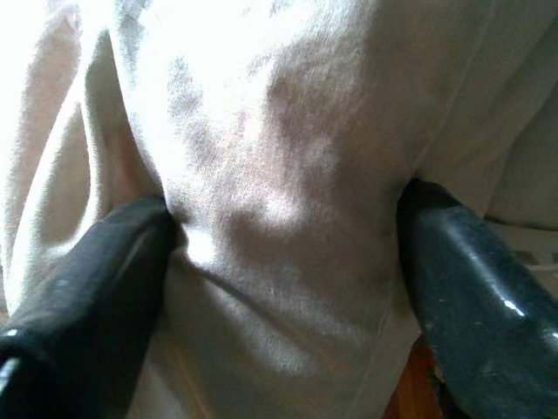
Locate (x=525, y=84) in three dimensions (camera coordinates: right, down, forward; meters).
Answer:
(0.061, -0.030, 0.086)

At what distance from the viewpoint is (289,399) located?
0.275 feet

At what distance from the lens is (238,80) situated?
72mm

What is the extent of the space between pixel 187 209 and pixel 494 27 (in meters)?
0.08

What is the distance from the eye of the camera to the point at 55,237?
0.293ft

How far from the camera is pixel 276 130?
0.232 ft

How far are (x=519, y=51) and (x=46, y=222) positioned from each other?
126 mm

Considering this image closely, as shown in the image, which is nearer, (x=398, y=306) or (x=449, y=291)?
(x=449, y=291)

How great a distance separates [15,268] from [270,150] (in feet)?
0.24

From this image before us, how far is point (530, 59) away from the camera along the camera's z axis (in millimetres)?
85

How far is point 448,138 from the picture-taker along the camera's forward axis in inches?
3.48

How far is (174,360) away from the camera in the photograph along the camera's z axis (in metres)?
0.09

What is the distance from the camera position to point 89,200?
0.09 metres

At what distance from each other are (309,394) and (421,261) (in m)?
0.04

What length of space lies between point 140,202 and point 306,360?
0.05 m

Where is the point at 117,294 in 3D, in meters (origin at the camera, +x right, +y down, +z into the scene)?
(-0.028, 0.015, 0.060)

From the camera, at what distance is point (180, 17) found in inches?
3.03

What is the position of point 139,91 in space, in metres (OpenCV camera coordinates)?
(-0.034, -0.028, 0.084)

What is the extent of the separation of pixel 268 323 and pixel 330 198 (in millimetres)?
33

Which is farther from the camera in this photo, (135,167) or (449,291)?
(135,167)
